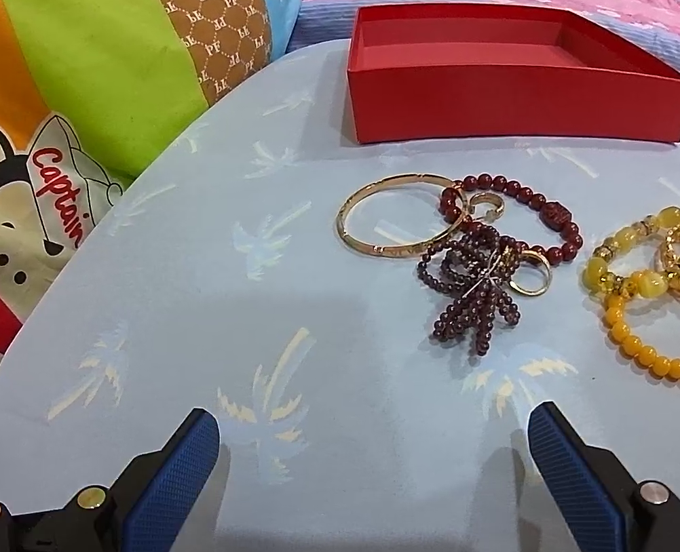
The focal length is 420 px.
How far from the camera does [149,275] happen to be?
0.641 feet

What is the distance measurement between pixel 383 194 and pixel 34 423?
20.6 cm

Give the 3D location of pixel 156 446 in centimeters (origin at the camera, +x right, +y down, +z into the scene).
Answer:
(-6.8, 6.1, 13.2)

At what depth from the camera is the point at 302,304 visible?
0.169 metres

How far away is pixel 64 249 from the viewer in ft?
0.831

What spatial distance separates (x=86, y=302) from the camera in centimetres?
19.0

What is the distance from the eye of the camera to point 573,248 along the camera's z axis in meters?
0.161

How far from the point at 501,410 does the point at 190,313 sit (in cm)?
13.1

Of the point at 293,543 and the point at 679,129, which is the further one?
the point at 679,129

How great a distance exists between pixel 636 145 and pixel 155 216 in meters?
0.313

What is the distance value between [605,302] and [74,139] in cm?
35.1

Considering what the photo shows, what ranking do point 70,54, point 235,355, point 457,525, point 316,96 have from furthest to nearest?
1. point 316,96
2. point 70,54
3. point 235,355
4. point 457,525

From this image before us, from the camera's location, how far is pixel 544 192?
0.195 meters

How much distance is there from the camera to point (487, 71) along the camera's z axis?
8.12 inches

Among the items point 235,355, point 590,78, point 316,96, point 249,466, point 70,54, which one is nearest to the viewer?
point 249,466

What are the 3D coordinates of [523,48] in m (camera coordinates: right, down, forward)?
(0.193, -0.249, 0.371)

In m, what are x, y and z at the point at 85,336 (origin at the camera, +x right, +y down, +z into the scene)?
(-0.124, 0.028, 0.173)

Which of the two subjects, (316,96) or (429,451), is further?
(316,96)

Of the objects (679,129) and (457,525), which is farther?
(679,129)

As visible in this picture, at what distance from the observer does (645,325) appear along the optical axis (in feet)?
0.438

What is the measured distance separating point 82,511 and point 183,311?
118 mm

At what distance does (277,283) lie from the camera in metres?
0.179

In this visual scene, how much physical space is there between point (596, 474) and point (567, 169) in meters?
0.188
